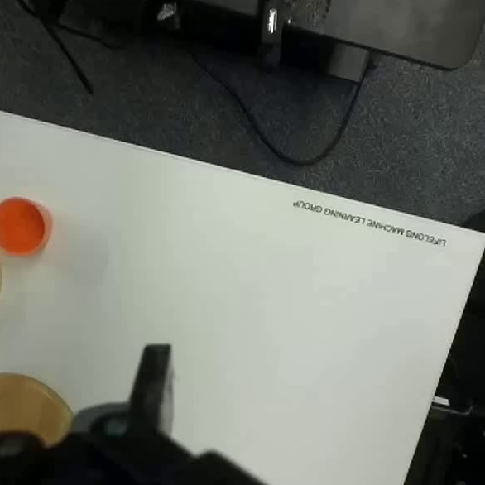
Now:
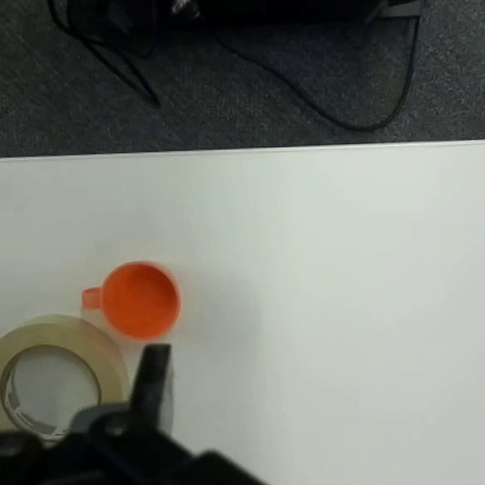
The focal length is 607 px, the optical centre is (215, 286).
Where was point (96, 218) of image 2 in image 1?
[7, 160]
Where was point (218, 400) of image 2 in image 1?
[61, 316]
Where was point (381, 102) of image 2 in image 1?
[314, 144]
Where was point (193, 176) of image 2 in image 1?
[82, 151]
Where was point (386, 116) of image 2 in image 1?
[315, 156]
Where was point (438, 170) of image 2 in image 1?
[250, 194]
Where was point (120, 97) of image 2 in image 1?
[99, 75]
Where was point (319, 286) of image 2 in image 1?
[152, 254]
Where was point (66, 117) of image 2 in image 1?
[48, 78]
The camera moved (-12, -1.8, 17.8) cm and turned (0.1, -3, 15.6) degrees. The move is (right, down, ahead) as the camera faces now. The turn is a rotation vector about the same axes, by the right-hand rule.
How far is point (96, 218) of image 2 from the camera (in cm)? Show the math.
Same point in image 1: (7, 160)
Lens distortion: small
With the camera's turn undone = (7, 160) rotated by (-0.1, 3, -15.6) degrees = (16, 219)
Parallax in x = 16 − 96 = -80 px
Pixels from centre = 16 − 215 = -199 px
Depth = (focal length × move right − pixels from centre × move ahead) / parallax = (607 × (-12) − (-199) × 17.8) / (-80) = (-7284 − (-3542.2)) / (-80) = -3741.8 / (-80) = 46.8 cm
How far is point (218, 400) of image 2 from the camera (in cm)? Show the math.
Same point in image 1: (61, 316)
Lens distortion: small
With the camera's turn undone = (61, 316) rotated by (-0.1, 3, -15.6) degrees = (108, 352)
Parallax in x = 108 − 218 = -110 px
Pixels from centre = 108 − 215 = -107 px
Depth = (focal length × move right − pixels from centre × move ahead) / parallax = (607 × (-12) − (-107) × 17.8) / (-110) = (-7284 − (-1904.6)) / (-110) = -5379.4 / (-110) = 48.9 cm
